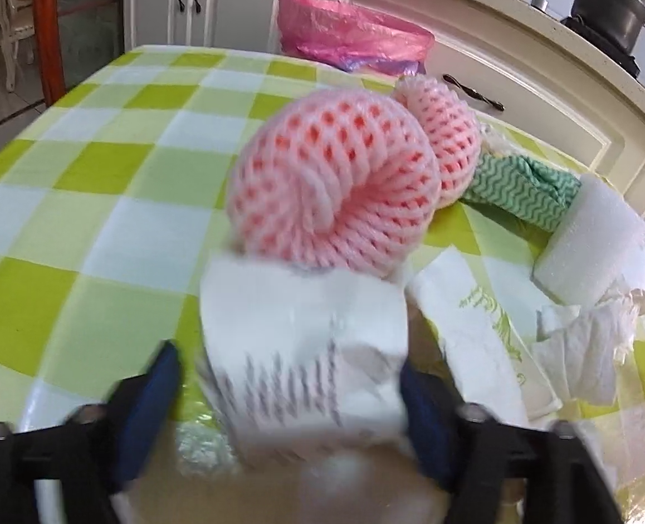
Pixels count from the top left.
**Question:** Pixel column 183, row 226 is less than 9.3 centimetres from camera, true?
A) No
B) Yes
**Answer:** A

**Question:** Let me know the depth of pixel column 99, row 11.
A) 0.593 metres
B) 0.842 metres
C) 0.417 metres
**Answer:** B

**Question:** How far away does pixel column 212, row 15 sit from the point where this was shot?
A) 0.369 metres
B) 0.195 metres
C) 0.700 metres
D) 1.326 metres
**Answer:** C

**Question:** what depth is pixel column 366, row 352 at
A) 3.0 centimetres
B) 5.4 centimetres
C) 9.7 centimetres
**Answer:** C

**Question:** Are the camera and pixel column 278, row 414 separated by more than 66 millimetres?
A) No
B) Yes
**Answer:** B

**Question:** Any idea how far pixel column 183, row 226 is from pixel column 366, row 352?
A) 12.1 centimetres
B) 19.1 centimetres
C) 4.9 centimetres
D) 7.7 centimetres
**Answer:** A

